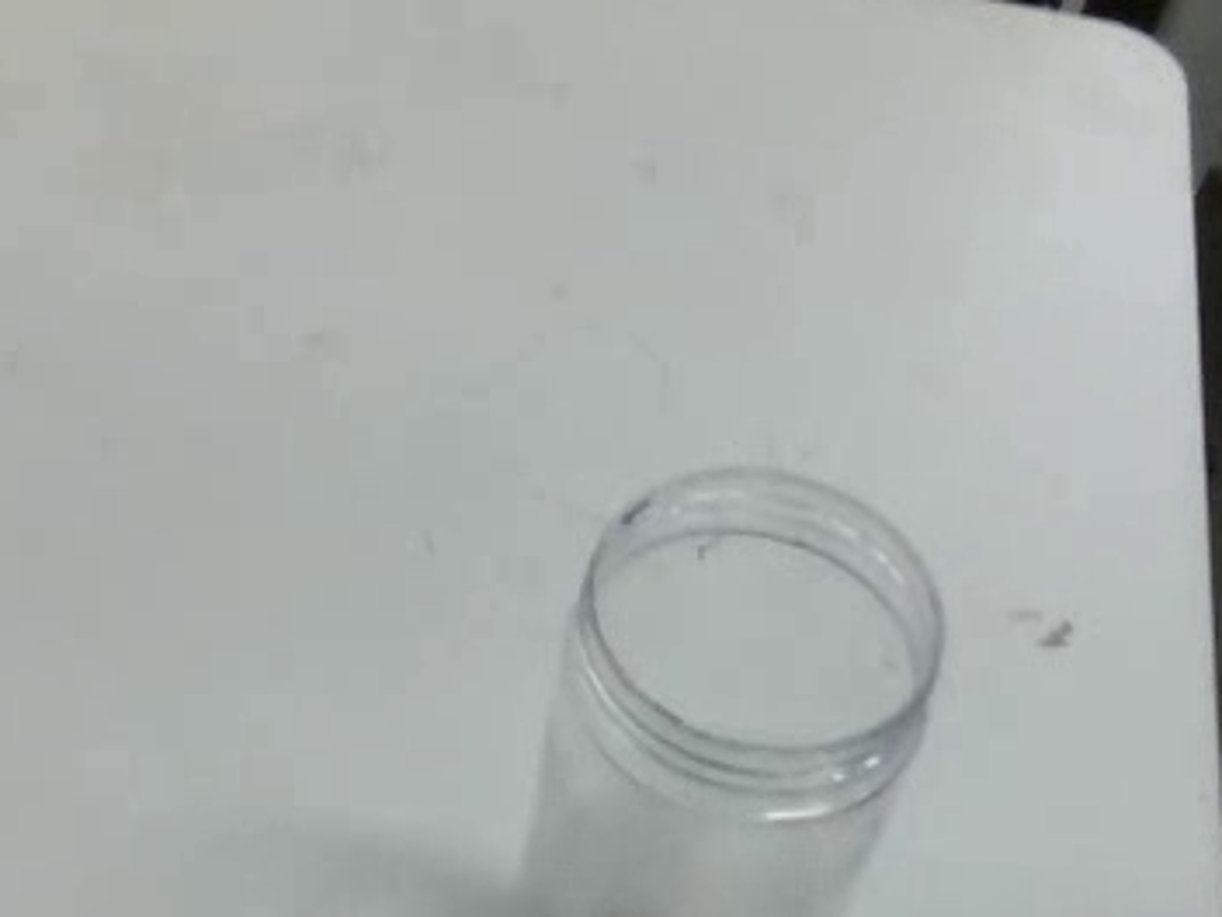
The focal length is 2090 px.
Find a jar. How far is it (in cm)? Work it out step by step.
Position in the image: (755, 647)
Edge pixels: (538, 795), (860, 870)
Size in the image = sqrt((860 - 538)**2 + (870 - 795)**2) = 331 px
Real size ~ 5.9 cm
Distance from the camera = focal length * real size / size in the image = 2090 * 5.9 / 331 = 37.3 cm
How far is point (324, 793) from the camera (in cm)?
52.5
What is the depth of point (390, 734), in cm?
53.7
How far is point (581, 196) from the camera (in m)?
0.659
